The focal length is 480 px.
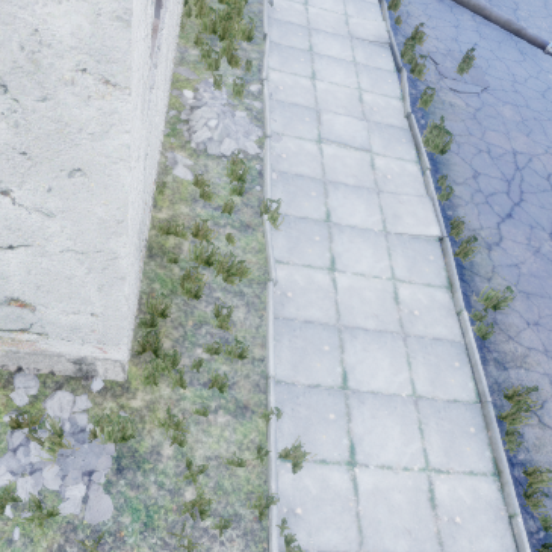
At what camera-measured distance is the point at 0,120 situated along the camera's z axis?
2.87 m

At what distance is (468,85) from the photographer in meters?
12.3

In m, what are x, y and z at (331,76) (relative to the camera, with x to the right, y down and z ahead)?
(1.13, -4.06, 10.91)

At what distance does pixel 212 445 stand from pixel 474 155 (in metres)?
8.27

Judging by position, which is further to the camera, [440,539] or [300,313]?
[300,313]

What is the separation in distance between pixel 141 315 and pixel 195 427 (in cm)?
165

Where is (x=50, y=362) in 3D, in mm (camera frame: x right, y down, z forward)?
(-2496, 969, 5131)

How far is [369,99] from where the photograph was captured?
424 inches

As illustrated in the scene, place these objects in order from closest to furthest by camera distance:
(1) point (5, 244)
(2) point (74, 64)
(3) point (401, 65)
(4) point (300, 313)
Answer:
1. (2) point (74, 64)
2. (1) point (5, 244)
3. (4) point (300, 313)
4. (3) point (401, 65)

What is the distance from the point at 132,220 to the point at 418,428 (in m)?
4.53

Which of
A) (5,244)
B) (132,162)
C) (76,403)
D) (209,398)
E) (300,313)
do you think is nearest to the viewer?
(132,162)

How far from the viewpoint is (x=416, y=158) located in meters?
9.94

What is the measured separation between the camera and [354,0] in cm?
1337

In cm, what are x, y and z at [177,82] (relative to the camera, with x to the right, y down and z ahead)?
(-183, -345, 935)

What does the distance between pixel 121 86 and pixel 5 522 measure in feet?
13.6

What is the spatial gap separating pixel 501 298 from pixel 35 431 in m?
7.16

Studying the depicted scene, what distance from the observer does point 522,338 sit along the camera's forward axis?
774 cm

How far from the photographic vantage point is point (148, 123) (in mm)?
4495

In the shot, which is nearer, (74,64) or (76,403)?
(74,64)

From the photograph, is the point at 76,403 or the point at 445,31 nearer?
the point at 76,403

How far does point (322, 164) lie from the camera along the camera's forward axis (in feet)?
29.7

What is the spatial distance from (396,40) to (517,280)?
7.12 metres

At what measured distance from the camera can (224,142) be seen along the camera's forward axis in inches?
332
